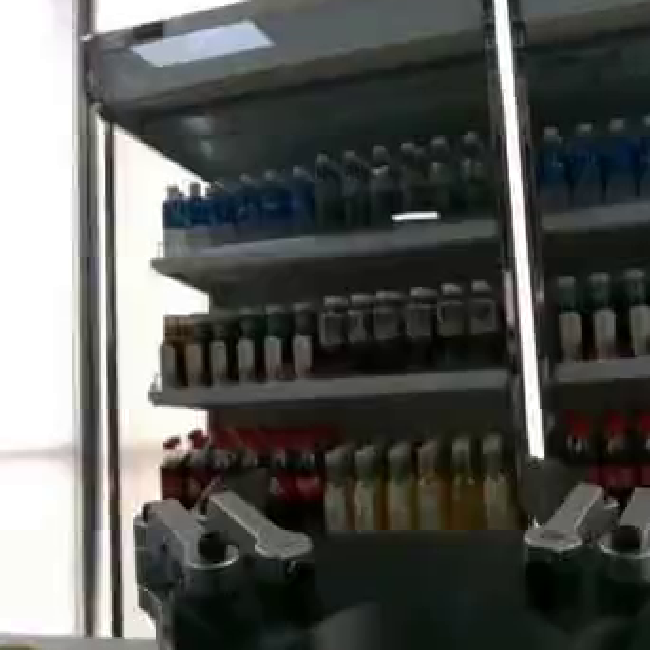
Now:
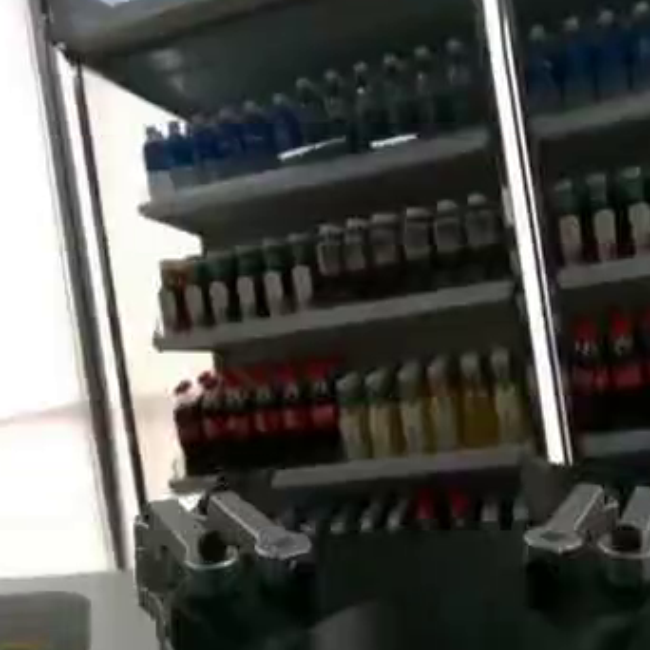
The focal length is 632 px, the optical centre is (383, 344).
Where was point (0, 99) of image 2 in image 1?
[38, 146]
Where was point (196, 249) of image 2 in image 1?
[202, 307]
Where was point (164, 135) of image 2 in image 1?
[185, 195]
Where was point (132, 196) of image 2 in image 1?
[146, 250]
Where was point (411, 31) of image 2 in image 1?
[432, 122]
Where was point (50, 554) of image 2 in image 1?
[17, 599]
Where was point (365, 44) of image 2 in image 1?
[388, 129]
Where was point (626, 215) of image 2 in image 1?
[626, 316]
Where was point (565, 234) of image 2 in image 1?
[565, 329]
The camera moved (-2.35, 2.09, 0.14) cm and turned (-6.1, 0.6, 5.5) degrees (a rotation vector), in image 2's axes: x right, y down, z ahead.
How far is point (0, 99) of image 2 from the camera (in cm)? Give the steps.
In image 1: (38, 146)
Lens distortion: small
Without the rotation = (38, 146) rotated by (6.1, -0.6, -5.5) degrees = (-5, 104)
Disparity in x = -5 − 0 = -5 px, too small to triangulate
Estimated depth ≈ 236.2 cm
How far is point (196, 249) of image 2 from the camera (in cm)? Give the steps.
In image 1: (202, 307)
Lens distortion: small
Without the rotation = (202, 307) rotated by (6.1, -0.6, -5.5) degrees = (187, 257)
Disparity in x = 187 − 196 = -9 px, too small to triangulate
Estimated depth ≈ 216.7 cm
